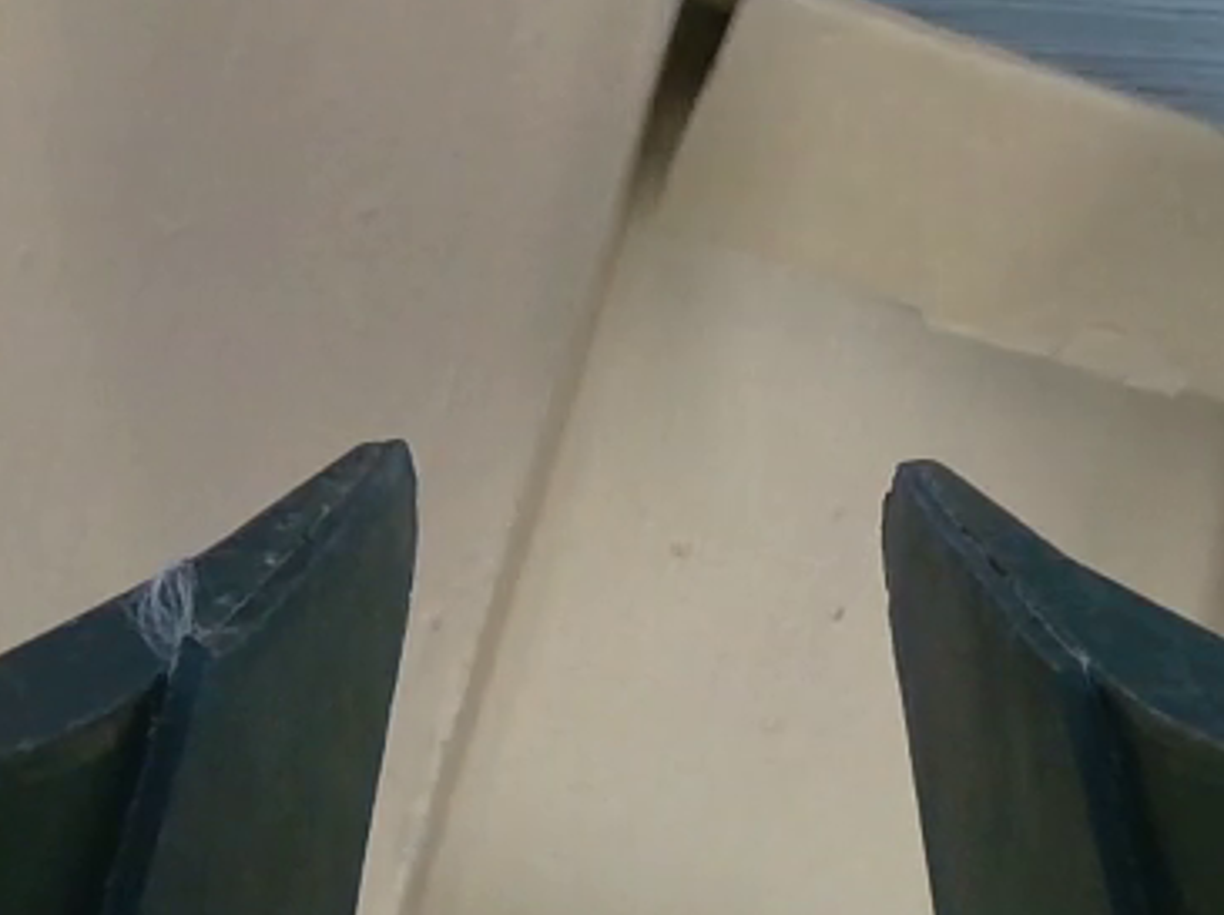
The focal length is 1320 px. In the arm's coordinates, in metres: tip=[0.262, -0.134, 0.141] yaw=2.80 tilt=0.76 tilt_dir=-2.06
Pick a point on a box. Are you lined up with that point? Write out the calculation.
Box: pixel (202, 92)
Spot straight below the gripper: (558, 317)
Offset right in the image ~ -0.070 m
Offset up in the image ~ 0.046 m
Image right, in the arm's axes = (cos(yaw), sin(yaw)) = (cos(2.80), sin(2.80)) = (-0.942, 0.335)
Image up, in the arm's axes = (-sin(yaw), cos(yaw)) = (-0.335, -0.942)
Move = offset right * image right + offset up * image up = -0.070 * (-0.942, 0.335) + 0.046 * (-0.335, -0.942) = (0.051, -0.067) m
Target = tip + move = (0.262, -0.134) + (0.051, -0.067) = (0.313, -0.201) m
Distance to move = sqrt(0.051**2 + (-0.067)**2) = 0.084 m
Lined up (within 0.02 m)? 0.084 >= 0.02, so no
